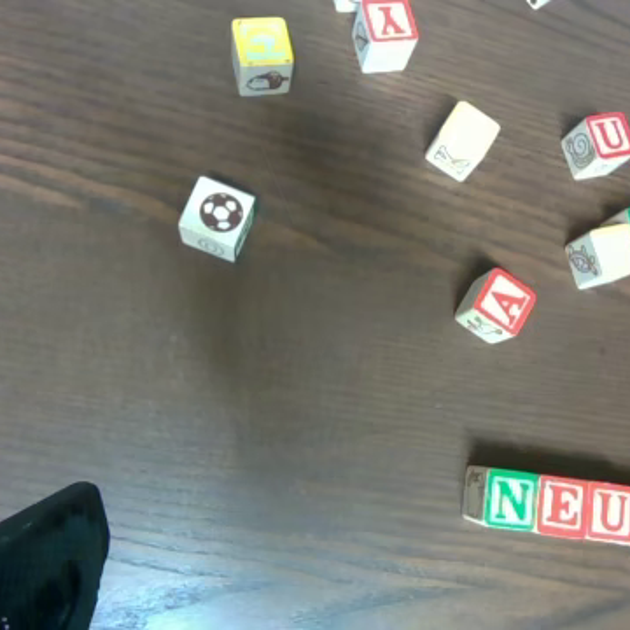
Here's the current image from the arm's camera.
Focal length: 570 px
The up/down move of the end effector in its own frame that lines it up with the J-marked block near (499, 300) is 2.3 inches down.
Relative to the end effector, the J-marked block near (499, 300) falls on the right.
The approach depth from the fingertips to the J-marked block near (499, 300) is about 8.6 inches.
